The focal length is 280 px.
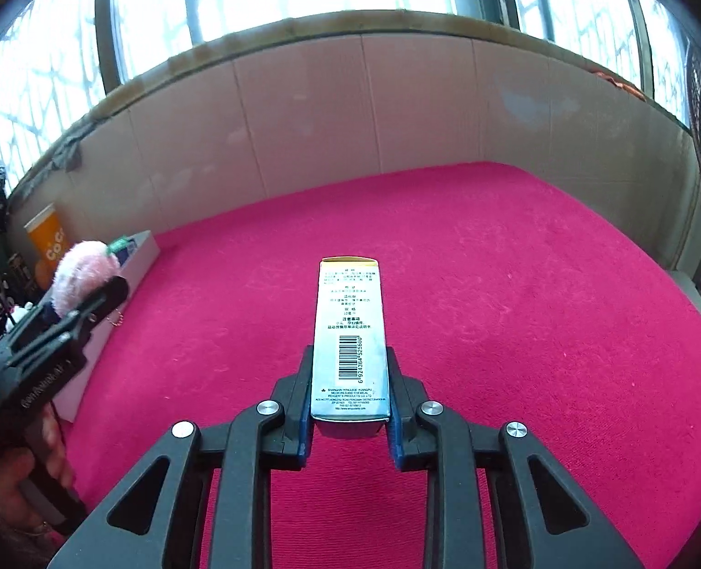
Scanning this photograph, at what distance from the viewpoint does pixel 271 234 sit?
34.0 centimetres

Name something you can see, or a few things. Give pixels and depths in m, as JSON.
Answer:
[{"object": "red cloth", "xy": [511, 273], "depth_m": 0.218}, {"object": "long medicine box", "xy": [351, 337], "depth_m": 0.096}]

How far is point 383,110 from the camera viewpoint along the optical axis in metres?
0.384

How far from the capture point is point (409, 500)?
0.350ft

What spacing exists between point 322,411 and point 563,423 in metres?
0.143

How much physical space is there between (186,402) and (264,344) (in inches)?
3.02

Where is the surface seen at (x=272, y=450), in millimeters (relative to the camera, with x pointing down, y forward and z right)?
(44, 64, -21)

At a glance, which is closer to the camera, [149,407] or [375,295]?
[375,295]

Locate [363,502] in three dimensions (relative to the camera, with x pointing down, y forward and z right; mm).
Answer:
(108, 110, 7)

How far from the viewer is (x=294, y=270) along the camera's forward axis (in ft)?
0.894

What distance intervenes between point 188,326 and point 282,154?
0.302 m

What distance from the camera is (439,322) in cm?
19.4

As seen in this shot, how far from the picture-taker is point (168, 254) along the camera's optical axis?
36.0cm

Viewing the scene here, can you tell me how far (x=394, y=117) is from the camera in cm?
39.2

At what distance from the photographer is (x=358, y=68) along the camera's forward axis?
336 millimetres

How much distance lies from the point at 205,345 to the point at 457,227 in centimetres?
27.3

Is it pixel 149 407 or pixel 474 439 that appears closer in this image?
pixel 474 439

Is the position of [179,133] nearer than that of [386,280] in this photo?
No
